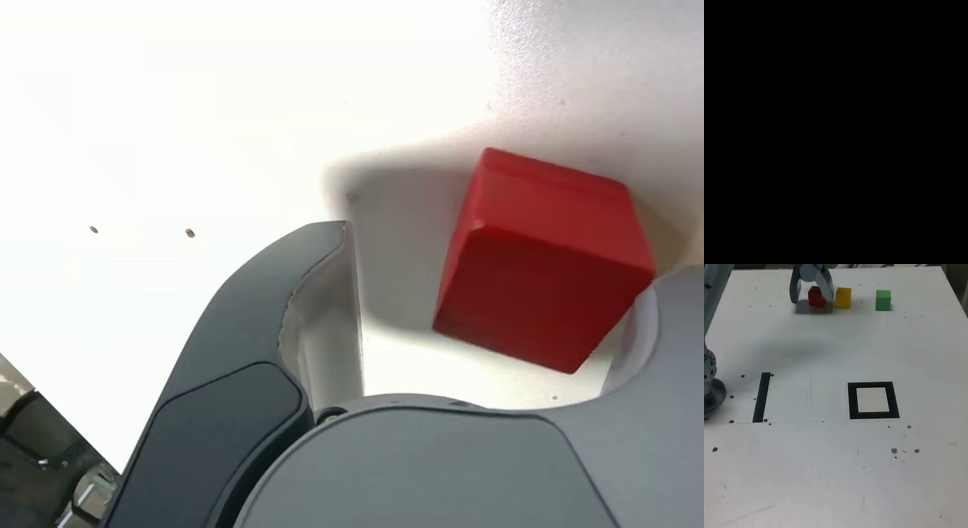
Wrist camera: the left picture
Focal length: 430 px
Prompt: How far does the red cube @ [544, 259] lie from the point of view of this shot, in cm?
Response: 9.3

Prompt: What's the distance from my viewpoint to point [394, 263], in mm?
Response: 160

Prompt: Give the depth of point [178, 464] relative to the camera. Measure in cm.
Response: 6.2

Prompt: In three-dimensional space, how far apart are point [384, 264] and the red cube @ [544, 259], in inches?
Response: 3.0

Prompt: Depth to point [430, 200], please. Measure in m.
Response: 0.139

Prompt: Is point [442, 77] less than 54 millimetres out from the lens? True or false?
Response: False.

